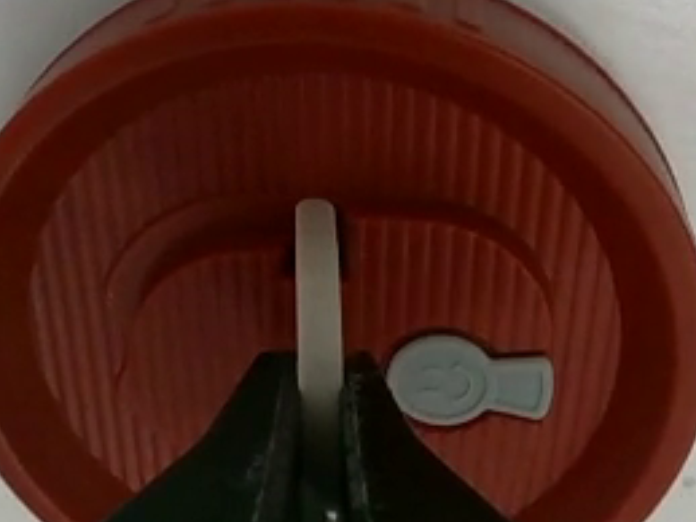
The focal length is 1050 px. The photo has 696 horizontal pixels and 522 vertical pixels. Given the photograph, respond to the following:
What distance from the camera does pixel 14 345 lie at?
159 millimetres

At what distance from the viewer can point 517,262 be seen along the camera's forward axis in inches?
5.77

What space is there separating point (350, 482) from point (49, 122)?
68 mm

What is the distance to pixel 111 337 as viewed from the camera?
0.519 ft

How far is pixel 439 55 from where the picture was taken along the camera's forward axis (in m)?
0.133

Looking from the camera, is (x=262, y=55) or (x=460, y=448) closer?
(x=262, y=55)

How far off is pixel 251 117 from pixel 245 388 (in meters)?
0.037

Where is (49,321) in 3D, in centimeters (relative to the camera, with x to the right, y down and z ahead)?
(-4.5, 0.9, 15.8)

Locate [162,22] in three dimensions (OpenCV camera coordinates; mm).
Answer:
(-24, -30, 132)

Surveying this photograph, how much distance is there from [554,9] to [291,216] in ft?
0.158

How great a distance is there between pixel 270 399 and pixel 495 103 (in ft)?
0.160

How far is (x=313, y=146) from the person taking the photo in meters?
0.141

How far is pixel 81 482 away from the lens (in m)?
0.169

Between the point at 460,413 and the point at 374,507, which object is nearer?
the point at 374,507

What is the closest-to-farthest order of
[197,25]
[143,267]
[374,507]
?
[374,507], [197,25], [143,267]

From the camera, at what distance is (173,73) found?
135 millimetres

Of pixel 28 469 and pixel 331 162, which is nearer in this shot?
pixel 331 162

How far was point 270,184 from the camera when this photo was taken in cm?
14.4

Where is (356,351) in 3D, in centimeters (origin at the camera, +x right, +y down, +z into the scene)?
(0.1, 1.3, 15.4)

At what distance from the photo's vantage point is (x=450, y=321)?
0.152 metres

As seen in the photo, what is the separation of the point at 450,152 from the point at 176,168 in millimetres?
37

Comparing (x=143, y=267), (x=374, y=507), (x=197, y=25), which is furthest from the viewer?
(x=143, y=267)

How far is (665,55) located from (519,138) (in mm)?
30
